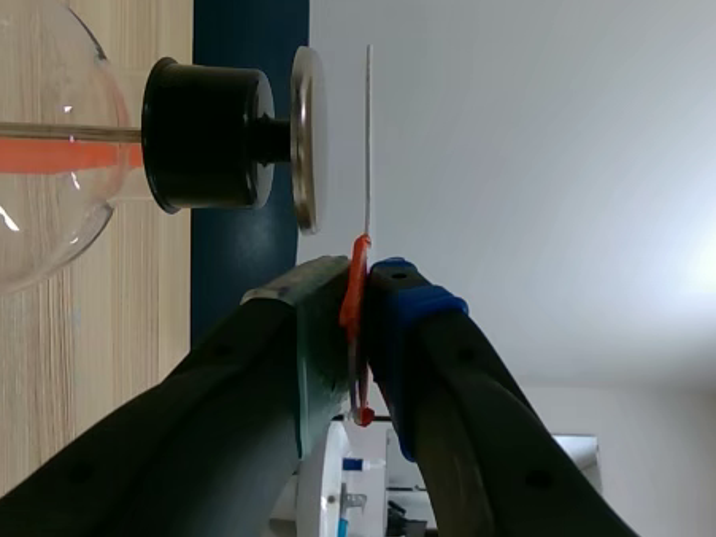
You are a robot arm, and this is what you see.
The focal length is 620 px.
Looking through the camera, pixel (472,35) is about 1.1 m away.
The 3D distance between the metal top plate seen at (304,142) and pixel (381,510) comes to 2.5 m.
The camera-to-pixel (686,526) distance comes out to 2.3 m.
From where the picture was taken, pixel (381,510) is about 2.4 m away.
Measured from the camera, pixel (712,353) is 2.1 m away.
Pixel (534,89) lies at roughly 1.2 m from the camera.
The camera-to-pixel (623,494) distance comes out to 2.4 m.
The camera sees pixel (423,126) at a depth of 1.3 m.
